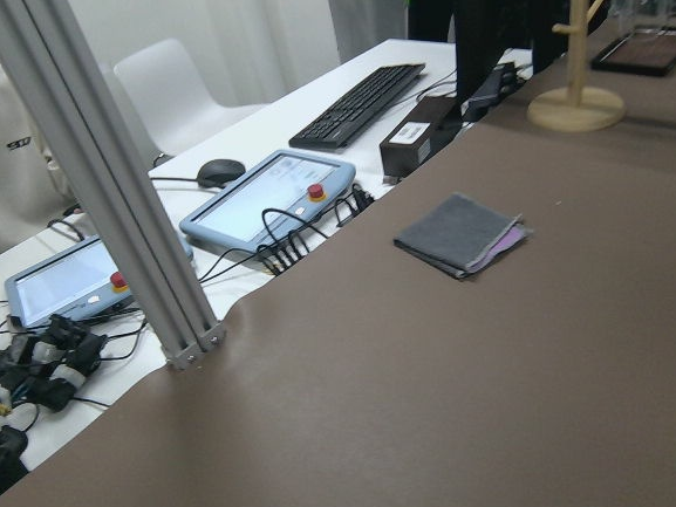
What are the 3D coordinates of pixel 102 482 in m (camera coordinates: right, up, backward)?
(-0.225, -0.220, -0.522)

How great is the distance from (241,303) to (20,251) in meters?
0.65

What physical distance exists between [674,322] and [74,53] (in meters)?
0.57

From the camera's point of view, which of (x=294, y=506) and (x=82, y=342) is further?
(x=82, y=342)

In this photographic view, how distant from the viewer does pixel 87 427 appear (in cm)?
57.7

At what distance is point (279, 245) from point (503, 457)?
45.5 cm

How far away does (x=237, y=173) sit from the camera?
1048mm

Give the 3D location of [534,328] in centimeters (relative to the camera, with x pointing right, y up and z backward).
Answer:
(19.4, -7.4, -54.0)

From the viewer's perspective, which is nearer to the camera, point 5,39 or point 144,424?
point 5,39

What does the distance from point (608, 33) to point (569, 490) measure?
2.811ft

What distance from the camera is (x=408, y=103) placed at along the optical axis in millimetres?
1121

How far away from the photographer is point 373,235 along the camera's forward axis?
27.62 inches

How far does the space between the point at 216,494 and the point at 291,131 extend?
818 millimetres

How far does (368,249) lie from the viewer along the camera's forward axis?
2.240ft

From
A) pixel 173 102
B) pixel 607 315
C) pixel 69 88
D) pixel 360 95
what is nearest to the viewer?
pixel 69 88

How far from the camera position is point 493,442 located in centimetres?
46.4

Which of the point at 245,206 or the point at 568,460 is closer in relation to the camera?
the point at 568,460

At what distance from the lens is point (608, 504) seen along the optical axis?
1.340ft

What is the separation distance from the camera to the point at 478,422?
0.48m

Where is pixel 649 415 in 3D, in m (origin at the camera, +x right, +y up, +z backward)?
(0.257, -0.134, -0.451)

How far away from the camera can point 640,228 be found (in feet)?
1.98

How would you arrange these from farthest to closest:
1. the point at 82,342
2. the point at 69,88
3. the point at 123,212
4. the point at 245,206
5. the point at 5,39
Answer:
the point at 245,206, the point at 82,342, the point at 123,212, the point at 69,88, the point at 5,39

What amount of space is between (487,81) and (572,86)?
219 millimetres
